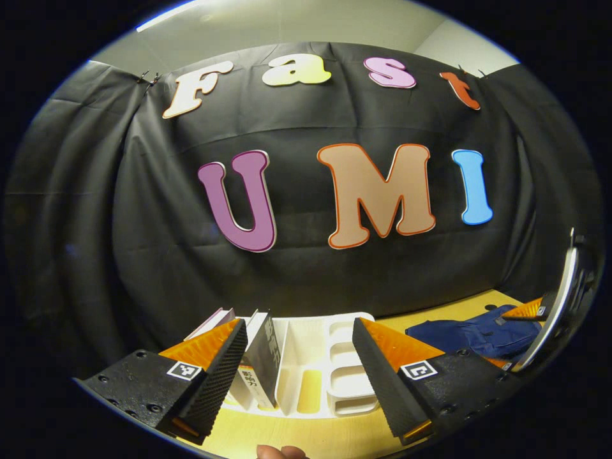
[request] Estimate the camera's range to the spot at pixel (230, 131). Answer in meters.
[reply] approximately 0.541 m
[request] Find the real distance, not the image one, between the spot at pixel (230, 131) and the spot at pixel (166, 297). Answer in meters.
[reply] approximately 0.637 m
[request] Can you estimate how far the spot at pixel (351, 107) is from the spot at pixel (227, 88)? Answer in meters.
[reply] approximately 0.458 m
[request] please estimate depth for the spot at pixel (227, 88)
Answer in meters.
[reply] approximately 0.538 m
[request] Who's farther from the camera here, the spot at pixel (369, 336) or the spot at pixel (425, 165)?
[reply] the spot at pixel (425, 165)
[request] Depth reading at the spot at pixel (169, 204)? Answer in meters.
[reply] approximately 0.547 m
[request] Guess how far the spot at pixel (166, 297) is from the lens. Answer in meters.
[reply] approximately 0.517 m
